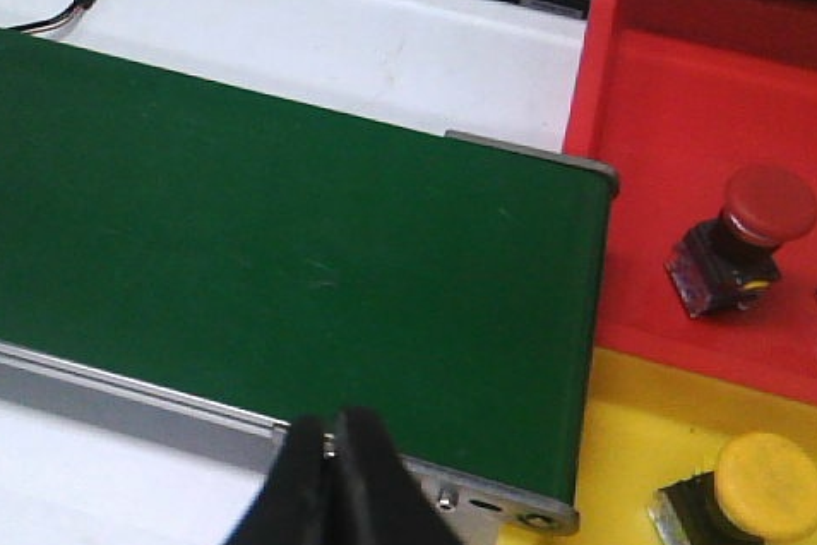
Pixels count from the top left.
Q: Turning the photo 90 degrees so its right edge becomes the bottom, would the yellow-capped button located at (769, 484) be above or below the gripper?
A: below
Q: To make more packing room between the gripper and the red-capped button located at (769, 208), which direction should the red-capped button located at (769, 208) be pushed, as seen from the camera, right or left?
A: right
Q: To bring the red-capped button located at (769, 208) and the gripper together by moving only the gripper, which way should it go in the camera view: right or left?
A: right
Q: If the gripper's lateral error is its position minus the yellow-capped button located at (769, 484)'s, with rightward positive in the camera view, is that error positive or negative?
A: negative
